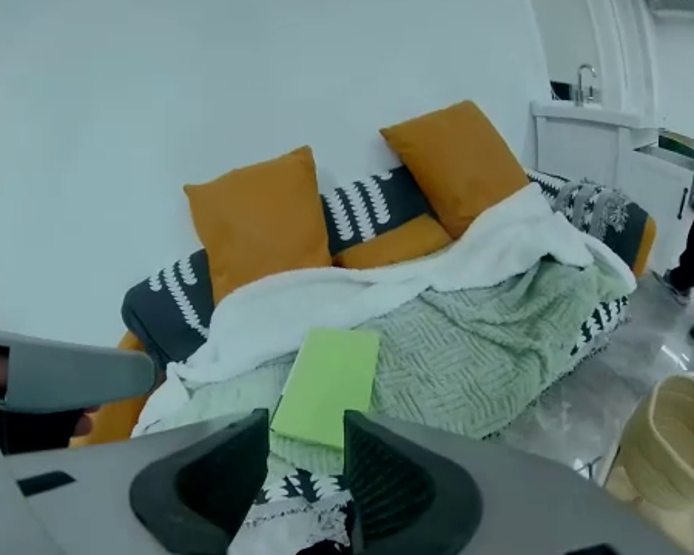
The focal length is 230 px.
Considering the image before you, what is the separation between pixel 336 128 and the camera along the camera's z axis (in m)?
0.684

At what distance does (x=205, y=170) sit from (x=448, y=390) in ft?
2.736

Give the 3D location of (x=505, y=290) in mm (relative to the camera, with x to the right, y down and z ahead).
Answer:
(378, 24, 519)

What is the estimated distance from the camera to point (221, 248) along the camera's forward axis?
52.9cm

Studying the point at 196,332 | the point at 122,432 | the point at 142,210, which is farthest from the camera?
the point at 196,332

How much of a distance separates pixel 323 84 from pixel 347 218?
16.88 inches

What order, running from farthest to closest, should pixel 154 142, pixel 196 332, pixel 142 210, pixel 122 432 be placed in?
1. pixel 196 332
2. pixel 142 210
3. pixel 154 142
4. pixel 122 432

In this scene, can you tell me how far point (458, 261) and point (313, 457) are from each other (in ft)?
1.837

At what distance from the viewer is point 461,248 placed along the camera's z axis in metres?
0.606

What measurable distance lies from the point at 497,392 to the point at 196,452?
0.466 meters

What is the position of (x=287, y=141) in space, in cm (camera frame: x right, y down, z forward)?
(-16.8, -42.3, 65.0)

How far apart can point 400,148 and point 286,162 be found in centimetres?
37.2

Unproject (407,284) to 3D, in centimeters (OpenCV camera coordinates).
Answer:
(15.9, 1.7, 60.8)

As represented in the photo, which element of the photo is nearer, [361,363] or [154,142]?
[361,363]

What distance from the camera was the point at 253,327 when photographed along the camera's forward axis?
0.510 meters

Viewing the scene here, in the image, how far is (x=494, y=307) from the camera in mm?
485

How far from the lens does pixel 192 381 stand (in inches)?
19.05

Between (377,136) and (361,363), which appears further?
(377,136)

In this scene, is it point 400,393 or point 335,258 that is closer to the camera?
point 400,393

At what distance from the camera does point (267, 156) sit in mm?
647

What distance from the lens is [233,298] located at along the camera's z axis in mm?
506

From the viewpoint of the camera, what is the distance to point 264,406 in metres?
0.413

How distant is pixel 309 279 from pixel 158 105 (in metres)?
0.688
